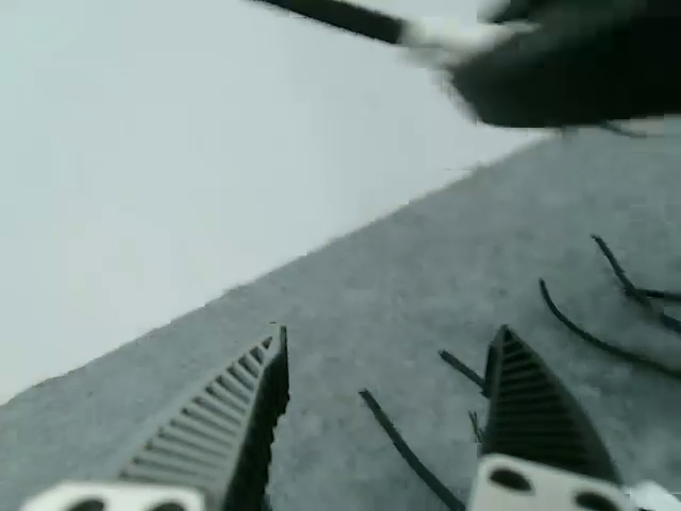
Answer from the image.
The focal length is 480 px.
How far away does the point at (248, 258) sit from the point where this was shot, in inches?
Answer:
19.0 in or so.
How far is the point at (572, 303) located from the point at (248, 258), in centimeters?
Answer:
approx 29.6 cm
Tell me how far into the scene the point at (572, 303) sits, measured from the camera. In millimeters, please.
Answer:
About 325 mm from the camera.
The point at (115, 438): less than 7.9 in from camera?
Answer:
No.
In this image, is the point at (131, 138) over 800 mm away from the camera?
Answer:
No.
